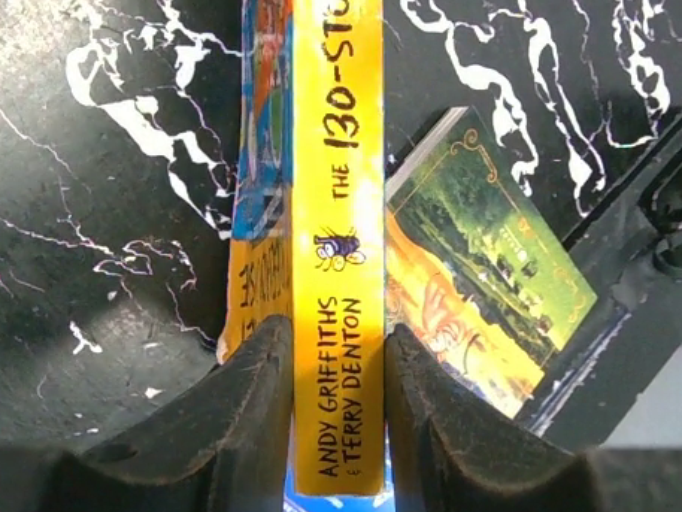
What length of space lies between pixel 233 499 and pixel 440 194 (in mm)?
242

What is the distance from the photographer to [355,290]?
13.8 centimetres

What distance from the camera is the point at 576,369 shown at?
37.5cm

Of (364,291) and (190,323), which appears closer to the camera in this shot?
(364,291)

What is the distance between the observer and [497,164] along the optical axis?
0.314 meters

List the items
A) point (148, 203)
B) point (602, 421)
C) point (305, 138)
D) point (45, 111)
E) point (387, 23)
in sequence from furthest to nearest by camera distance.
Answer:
point (602, 421)
point (387, 23)
point (148, 203)
point (45, 111)
point (305, 138)

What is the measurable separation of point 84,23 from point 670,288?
0.368m

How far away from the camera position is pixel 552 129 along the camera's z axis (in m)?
0.345

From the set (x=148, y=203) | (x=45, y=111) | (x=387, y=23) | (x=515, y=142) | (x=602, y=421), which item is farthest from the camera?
(x=602, y=421)

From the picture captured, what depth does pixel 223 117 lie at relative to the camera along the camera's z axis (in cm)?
25.9

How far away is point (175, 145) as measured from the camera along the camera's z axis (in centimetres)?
25.2

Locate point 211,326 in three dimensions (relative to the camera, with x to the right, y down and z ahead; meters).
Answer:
(-0.054, 0.029, 0.268)

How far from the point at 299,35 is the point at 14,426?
7.30 inches

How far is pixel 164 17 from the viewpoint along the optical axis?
0.799 feet

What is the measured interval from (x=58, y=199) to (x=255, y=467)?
0.595ft

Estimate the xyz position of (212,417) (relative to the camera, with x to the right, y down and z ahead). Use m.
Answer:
(-0.017, 0.022, 0.087)

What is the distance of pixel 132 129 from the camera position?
0.243m

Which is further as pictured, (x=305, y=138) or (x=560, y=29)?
(x=560, y=29)

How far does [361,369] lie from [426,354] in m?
0.024

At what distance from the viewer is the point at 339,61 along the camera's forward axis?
135mm

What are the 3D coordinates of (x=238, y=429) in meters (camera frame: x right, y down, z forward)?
(-0.013, 0.022, 0.083)

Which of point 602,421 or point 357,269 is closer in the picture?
point 357,269

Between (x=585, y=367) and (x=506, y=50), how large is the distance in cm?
18.9
